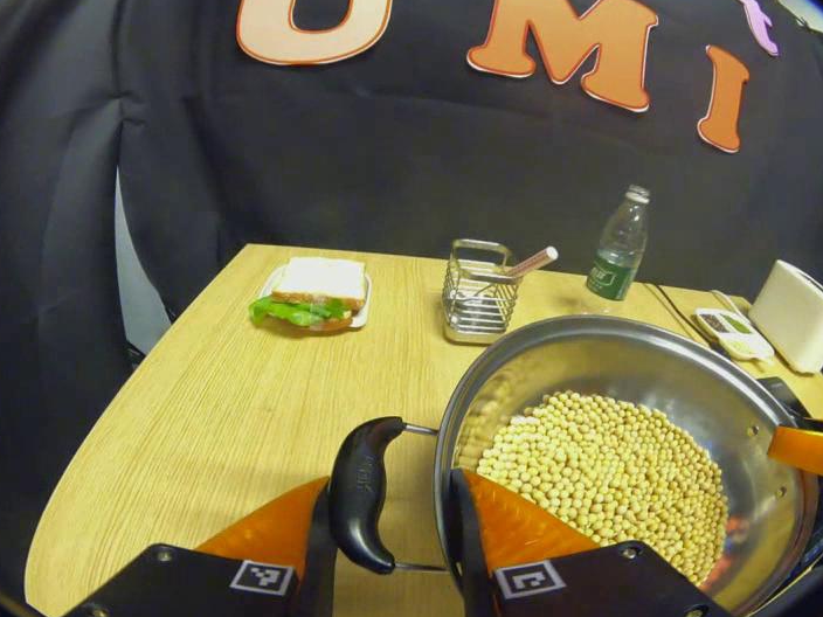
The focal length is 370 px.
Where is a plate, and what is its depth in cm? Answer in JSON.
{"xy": [360, 317], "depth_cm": 43.1}
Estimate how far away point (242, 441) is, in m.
0.258
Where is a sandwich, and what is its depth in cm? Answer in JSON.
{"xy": [318, 293], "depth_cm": 38.7}
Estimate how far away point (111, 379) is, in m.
0.585
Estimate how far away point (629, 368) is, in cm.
25.7
